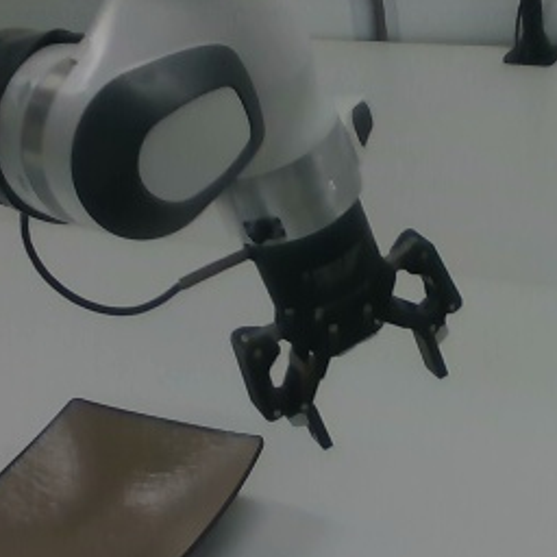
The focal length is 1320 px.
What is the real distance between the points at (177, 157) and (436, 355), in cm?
28.3
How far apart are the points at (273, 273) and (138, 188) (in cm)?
15.3
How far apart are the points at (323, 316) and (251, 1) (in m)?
0.22
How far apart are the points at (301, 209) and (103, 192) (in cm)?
13.5
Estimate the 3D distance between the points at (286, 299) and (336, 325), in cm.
4.1
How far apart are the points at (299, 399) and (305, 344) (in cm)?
3.8
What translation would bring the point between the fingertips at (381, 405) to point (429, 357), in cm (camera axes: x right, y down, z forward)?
3.2, -3.2, -0.3
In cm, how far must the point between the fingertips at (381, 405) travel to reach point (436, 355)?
5.1
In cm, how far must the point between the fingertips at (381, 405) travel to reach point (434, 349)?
5.3
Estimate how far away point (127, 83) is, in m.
0.65
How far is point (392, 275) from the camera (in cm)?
83.8
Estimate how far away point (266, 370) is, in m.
0.82
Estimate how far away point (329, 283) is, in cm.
78.8
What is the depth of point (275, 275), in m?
0.79
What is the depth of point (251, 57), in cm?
69.4
